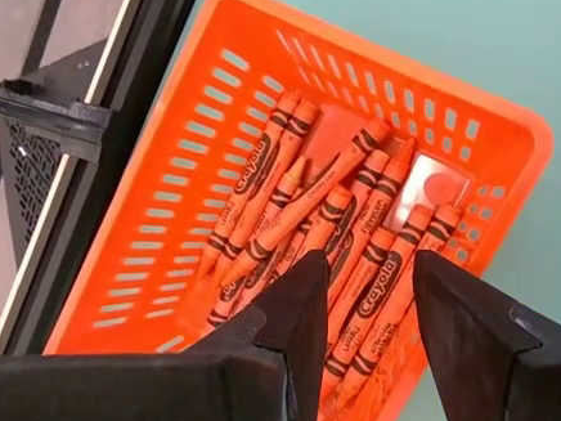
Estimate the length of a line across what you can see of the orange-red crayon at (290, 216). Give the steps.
Real size ≈ 8.9 cm
Edges: (227, 281), (383, 122)
Size in the image = sqrt((383 - 227)^2 + (281 - 122)^2) = 223 px
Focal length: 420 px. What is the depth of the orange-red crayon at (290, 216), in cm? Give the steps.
Depth = focal length * real size / size in the image = 420 * 8.9 / 223 = 16.8 cm
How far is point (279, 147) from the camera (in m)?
0.17
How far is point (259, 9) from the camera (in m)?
0.13
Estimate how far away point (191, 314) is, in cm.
18.2
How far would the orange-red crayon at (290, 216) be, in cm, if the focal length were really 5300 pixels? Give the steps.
Depth = focal length * real size / size in the image = 5300 * 8.9 / 223 = 211.5 cm
